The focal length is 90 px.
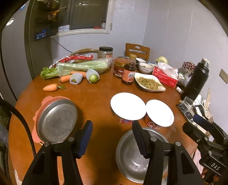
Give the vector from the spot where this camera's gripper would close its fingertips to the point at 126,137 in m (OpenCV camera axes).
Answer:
(0.031, 0.054, 0.059)

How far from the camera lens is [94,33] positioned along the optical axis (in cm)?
101.6

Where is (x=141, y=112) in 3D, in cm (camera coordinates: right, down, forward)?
(8.3, 3.7, 24.6)

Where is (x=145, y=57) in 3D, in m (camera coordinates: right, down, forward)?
(0.515, -0.670, 1.223)

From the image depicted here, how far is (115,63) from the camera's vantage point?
1.470 feet

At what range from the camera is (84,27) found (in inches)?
36.23

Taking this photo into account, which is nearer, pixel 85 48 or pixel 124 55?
pixel 85 48

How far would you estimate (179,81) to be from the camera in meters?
0.522

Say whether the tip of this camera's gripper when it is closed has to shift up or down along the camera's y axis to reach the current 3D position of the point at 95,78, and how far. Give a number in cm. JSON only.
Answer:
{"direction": "up", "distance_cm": 12.7}

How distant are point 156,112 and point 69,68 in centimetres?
43.6

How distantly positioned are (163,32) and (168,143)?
133.0 centimetres

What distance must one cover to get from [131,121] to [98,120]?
101 mm

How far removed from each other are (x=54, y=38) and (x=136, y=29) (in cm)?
132.8

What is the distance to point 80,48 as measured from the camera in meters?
1.130

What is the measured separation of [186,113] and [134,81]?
0.339 m

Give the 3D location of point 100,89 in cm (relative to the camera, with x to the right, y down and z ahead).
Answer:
(-5.8, -4.3, 38.1)

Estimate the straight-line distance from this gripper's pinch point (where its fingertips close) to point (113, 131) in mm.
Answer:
128

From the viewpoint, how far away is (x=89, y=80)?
385mm

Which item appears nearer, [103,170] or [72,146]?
[72,146]

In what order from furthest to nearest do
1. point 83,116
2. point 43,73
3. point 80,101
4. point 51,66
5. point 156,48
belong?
point 156,48 > point 51,66 > point 43,73 > point 80,101 > point 83,116

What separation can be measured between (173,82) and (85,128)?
576 millimetres

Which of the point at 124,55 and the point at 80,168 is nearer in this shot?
the point at 80,168

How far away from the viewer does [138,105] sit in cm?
26.9

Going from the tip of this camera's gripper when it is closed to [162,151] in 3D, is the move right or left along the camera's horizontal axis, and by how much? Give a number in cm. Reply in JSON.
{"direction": "right", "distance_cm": 4.2}

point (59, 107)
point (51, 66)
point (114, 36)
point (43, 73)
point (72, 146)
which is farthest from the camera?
point (114, 36)

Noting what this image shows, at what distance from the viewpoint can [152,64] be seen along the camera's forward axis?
681 millimetres

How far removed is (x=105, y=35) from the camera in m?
1.083
